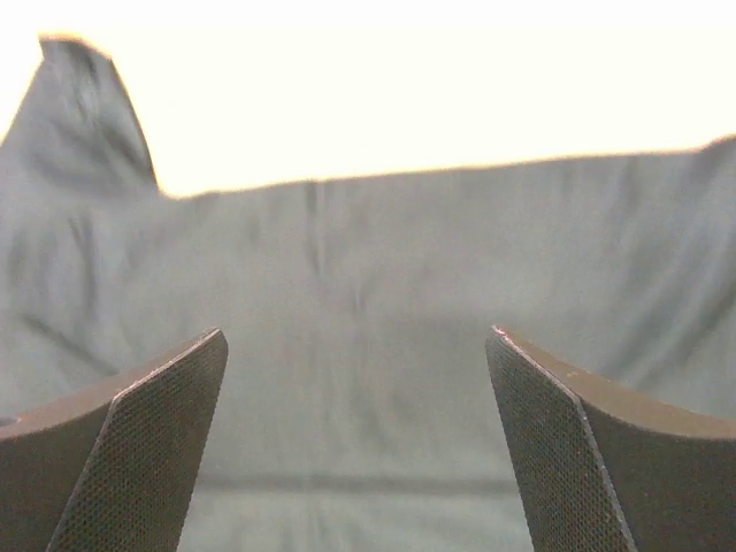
What distance is there between the surface at x=708, y=277 and the surface at x=332, y=28?

26.6 centimetres

Say the depth of the surface at x=432, y=104.

27.4 centimetres

Depth check: is the surface at x=17, y=439 in front of the surface at x=708, y=277 from the camera's point of view? Return a boolean.

True

Estimate depth: the surface at x=154, y=32.

31.4 centimetres

Estimate the distance from the camera to the surface at x=284, y=257.

29.7 centimetres

